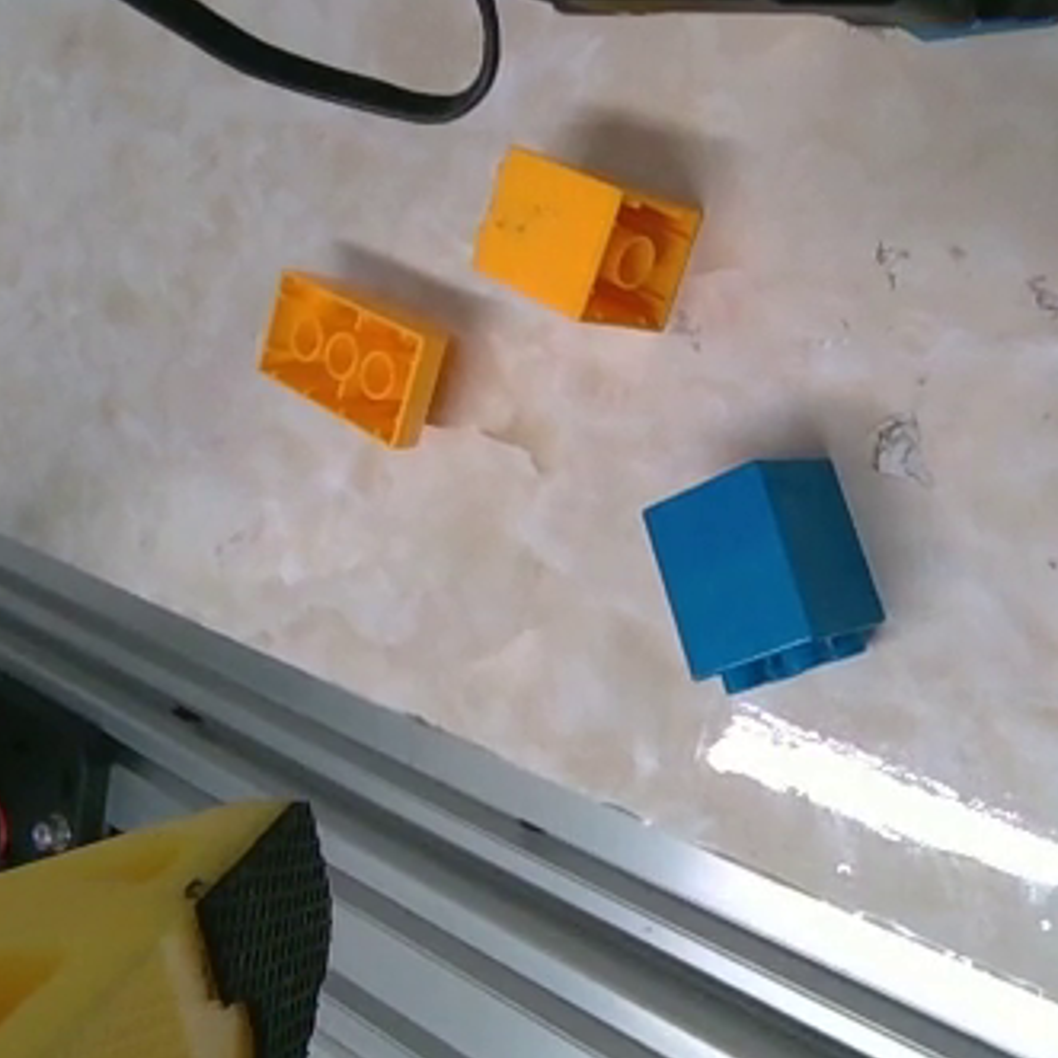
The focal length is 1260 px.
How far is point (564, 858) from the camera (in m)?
0.33
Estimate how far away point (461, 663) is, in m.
0.34
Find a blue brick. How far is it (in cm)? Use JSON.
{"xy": [762, 557], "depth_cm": 25.4}
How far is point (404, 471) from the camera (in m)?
0.36
